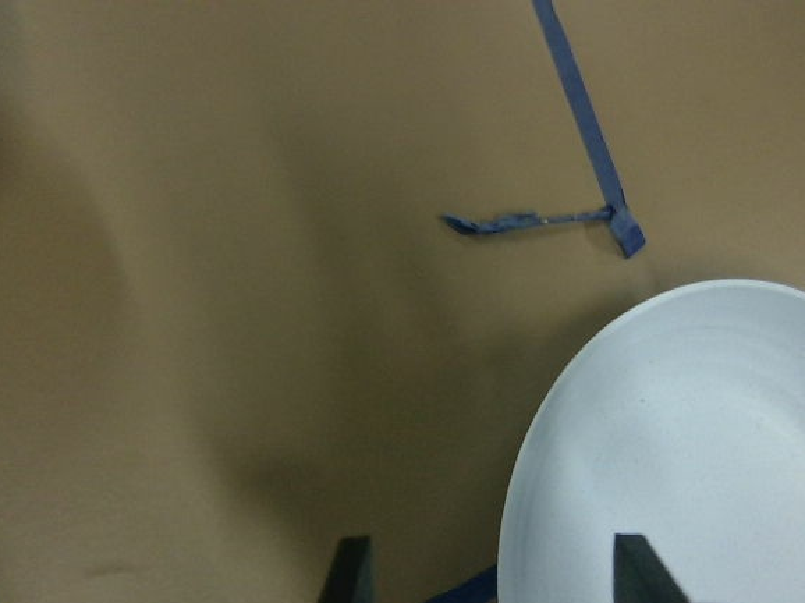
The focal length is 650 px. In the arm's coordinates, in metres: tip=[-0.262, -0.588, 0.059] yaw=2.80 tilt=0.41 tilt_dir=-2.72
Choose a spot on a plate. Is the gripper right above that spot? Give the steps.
Plate: at (710, 428)
Where the gripper would land: (427, 537)
Offset right in the image: about 0.115 m
Offset up in the image: about 0.035 m
Image right, in the arm's axes = (cos(yaw), sin(yaw)) = (cos(2.80), sin(2.80)) = (-0.942, 0.335)
Image up, in the arm's axes = (-sin(yaw), cos(yaw)) = (-0.335, -0.942)
Move = offset right * image right + offset up * image up = 0.115 * (-0.942, 0.335) + 0.035 * (-0.335, -0.942) = (-0.120, 0.006) m
Target = tip + move = (-0.262, -0.588) + (-0.120, 0.006) = (-0.382, -0.582) m
Length of the move = sqrt((-0.120)^2 + 0.006^2) = 0.120 m
Lined up (within 0.02 m)? 0.120 >= 0.02, so no
